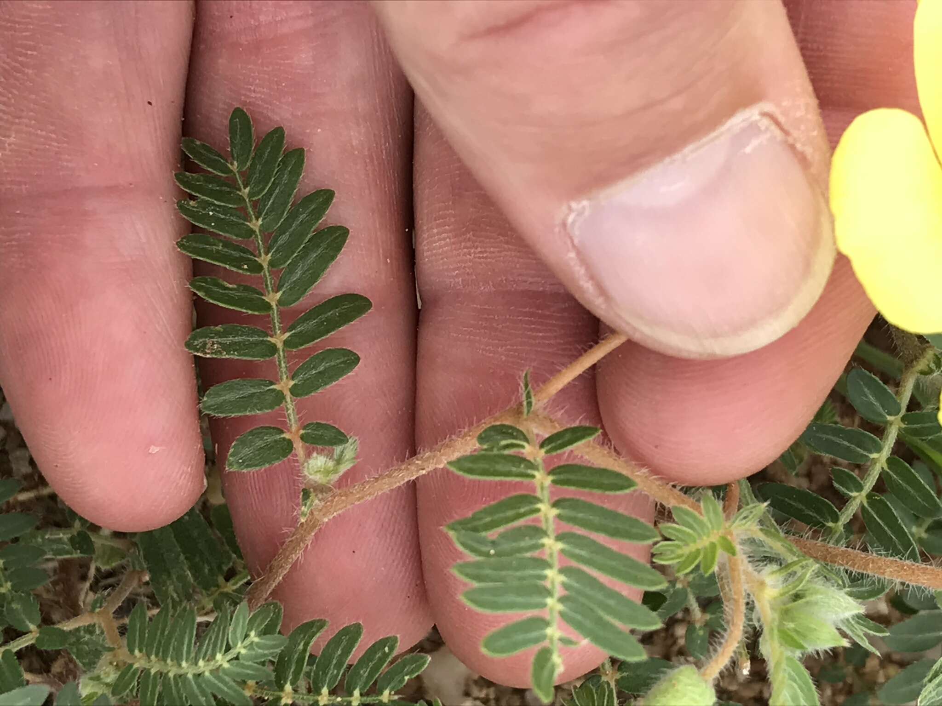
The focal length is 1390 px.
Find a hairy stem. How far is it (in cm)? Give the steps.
Pixel: (413, 474)
Edge pixels: (247, 594), (623, 342)
Size in the image = sqrt((623 - 247)**2 + (594 - 342)**2) = 453 px
True size ~ 3.5 cm
Depth = focal length * true size / size in the image = 1390 * 3.5 / 453 = 10.7 cm
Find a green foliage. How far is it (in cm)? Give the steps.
Pixel: (277, 247)
Edge pixels: (240, 108), (317, 481)
Size in the image = sqrt((317 - 240)**2 + (481 - 108)**2) = 381 px
True size ~ 3.0 cm
Depth = focal length * true size / size in the image = 1390 * 3.0 / 381 = 10.9 cm
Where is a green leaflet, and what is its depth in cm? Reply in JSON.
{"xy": [610, 562], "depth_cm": 9.4}
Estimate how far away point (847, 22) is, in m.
0.111
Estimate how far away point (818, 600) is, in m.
0.100
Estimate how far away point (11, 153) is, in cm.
12.1
